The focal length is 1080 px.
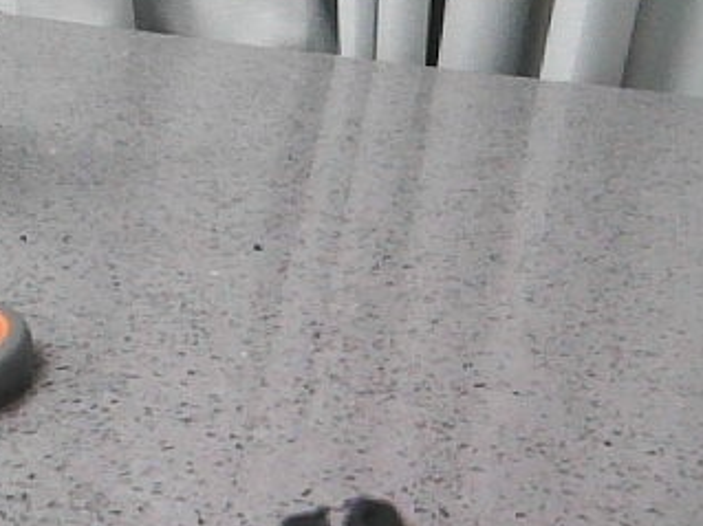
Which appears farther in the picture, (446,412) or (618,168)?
(618,168)

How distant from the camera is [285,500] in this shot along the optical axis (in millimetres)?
243

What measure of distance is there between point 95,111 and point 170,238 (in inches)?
5.31

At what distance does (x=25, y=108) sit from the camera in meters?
0.467

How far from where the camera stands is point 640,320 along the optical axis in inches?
13.41

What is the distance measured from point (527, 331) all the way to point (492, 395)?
0.137 feet

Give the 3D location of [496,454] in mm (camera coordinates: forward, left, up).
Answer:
(267, -36, -48)

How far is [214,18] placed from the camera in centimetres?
63.5

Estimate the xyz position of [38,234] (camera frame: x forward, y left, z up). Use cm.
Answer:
(35.4, 10.3, 0.9)

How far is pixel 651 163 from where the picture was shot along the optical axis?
0.478m

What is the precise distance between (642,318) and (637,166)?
148mm

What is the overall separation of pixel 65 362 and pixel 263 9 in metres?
0.386

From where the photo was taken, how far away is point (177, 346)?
0.982 feet

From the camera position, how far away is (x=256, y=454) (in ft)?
0.845

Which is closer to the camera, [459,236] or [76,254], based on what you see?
[76,254]

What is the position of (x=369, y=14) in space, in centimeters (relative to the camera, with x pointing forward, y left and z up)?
(60.9, -1.0, 13.9)

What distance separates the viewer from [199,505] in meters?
0.239

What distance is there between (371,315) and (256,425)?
0.070m

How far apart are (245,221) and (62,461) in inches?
5.92

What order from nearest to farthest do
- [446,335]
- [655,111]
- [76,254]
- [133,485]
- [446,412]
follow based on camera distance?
[133,485]
[446,412]
[446,335]
[76,254]
[655,111]

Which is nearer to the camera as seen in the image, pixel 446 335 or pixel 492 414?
pixel 492 414

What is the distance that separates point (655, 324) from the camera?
0.339m

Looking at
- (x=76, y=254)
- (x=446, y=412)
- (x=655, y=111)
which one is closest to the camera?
(x=446, y=412)
